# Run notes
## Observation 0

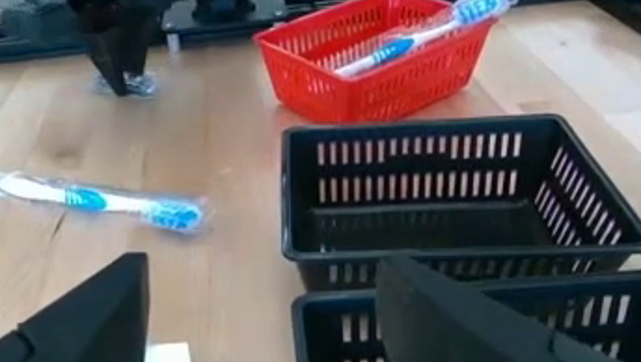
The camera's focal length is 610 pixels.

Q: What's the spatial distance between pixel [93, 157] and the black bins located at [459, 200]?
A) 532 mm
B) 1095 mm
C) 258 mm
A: C
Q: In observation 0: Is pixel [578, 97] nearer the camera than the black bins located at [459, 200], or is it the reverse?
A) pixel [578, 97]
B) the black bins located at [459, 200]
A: B
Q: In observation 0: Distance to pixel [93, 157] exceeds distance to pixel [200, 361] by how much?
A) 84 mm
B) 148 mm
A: B
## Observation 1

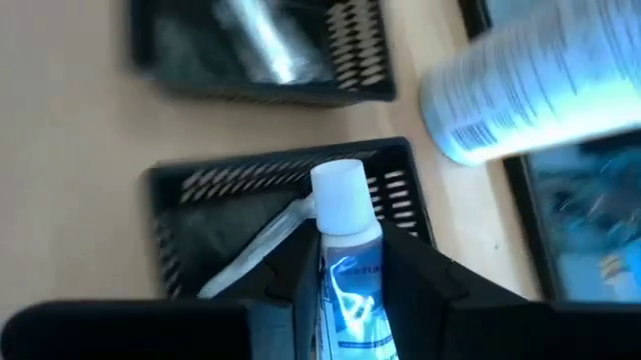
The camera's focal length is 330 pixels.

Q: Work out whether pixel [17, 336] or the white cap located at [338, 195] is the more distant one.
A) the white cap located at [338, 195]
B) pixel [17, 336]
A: A
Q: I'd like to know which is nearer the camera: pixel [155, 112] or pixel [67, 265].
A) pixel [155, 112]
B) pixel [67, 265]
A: B
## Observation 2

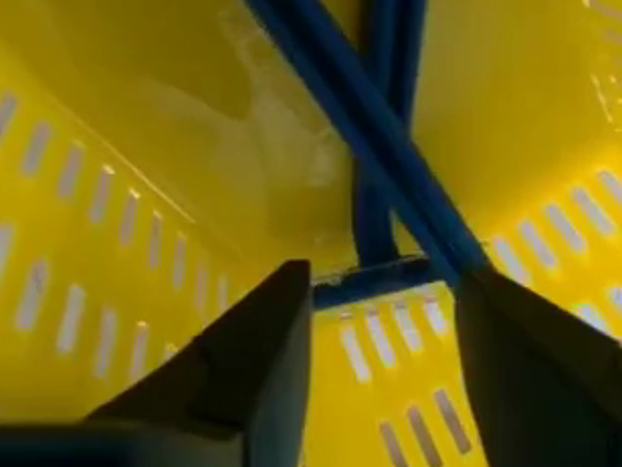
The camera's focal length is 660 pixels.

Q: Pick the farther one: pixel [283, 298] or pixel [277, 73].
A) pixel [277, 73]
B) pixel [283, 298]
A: A
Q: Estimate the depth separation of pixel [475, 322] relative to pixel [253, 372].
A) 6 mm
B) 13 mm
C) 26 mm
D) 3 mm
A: C
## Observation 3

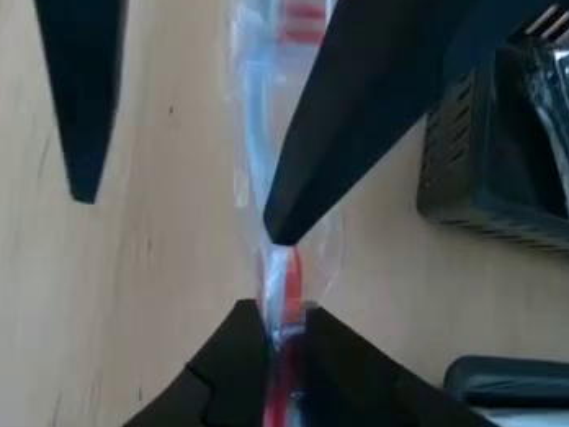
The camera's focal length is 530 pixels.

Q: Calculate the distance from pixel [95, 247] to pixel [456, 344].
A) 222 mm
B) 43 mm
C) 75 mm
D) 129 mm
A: D
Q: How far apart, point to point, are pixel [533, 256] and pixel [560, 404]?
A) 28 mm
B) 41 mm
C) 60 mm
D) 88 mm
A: C
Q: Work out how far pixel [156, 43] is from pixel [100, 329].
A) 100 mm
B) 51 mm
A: A
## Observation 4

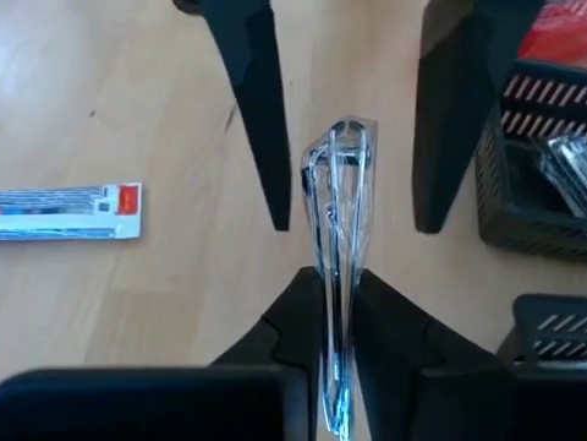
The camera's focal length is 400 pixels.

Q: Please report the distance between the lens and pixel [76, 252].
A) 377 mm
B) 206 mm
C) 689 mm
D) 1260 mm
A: B
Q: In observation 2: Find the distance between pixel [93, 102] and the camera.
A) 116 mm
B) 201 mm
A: A
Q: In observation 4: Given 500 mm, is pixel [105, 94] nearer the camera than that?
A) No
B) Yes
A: B
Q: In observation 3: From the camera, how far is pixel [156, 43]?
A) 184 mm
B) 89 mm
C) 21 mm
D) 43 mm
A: A
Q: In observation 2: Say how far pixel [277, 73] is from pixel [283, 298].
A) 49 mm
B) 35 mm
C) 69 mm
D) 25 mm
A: A
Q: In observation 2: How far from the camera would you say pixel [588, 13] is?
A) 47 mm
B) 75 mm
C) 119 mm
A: C
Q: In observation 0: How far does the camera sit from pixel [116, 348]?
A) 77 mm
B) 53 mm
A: A
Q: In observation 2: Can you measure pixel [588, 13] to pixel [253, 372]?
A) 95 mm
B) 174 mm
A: A
